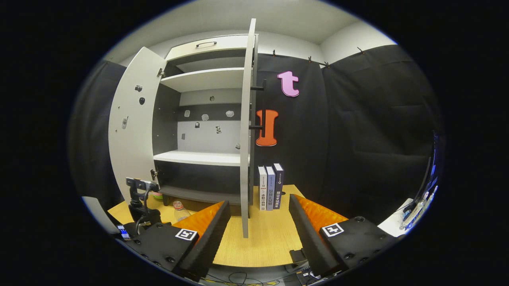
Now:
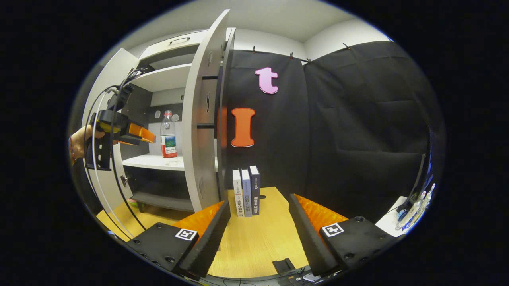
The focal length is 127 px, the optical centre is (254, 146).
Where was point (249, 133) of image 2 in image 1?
[272, 133]
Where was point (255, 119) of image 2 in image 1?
[278, 120]
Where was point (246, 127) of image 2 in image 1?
[270, 128]
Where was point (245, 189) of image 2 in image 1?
[269, 183]
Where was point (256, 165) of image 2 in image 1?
[279, 162]
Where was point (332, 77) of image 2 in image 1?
[348, 81]
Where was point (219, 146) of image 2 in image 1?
[252, 144]
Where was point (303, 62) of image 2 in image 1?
[321, 66]
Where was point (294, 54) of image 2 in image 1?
[312, 58]
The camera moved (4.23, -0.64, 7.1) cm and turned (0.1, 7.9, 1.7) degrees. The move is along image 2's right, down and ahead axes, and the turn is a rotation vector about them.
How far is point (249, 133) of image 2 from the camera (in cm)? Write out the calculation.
Match in image 1: (272, 133)
Lens distortion: small
Without the rotation = (272, 133) rotated by (-0.1, -7.9, -1.7) degrees = (254, 133)
Shift in x = 254 - 249 = 5 px, too small to triangulate
Depth by eye: about 87.1 cm
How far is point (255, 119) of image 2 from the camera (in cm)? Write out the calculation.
Match in image 1: (278, 120)
Lens distortion: small
Without the rotation = (278, 120) rotated by (-0.1, -7.9, -1.7) degrees = (259, 120)
Shift in x = 259 - 255 = 4 px, too small to triangulate
Depth by eye: about 88.7 cm
